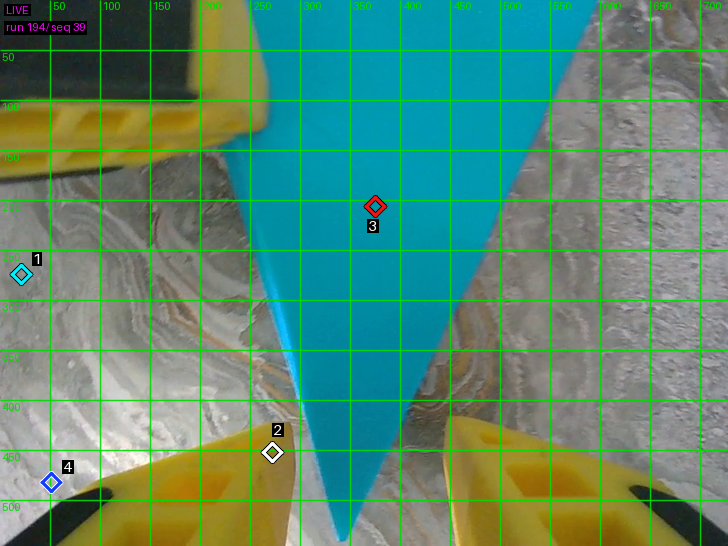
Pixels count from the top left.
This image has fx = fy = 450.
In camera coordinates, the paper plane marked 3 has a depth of 13 cm.
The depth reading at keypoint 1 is 15 cm.
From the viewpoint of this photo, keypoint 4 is 14 cm away.
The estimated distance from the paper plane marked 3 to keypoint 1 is 12 cm.
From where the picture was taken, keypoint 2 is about 8 cm away.
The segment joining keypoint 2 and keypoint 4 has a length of 11 cm.
